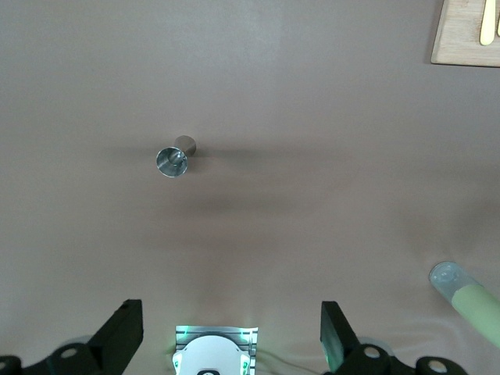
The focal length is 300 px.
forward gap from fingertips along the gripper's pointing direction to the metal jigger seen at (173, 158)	31.7cm
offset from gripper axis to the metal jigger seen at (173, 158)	Left 11.4cm, then up 8.6cm
